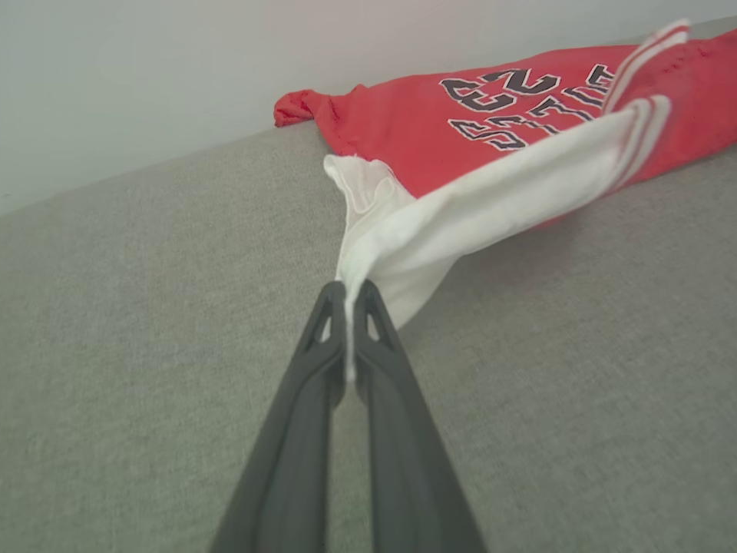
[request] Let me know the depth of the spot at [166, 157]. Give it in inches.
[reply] 19.6
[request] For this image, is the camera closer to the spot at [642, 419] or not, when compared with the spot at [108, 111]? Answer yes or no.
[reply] Yes.
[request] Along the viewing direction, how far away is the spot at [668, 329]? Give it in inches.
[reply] 6.8
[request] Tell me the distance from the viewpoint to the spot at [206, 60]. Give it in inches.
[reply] 17.0
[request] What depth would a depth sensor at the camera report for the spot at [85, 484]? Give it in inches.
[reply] 6.2
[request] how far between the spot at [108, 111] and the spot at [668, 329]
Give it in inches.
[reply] 22.6
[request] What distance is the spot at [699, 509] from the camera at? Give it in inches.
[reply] 5.2
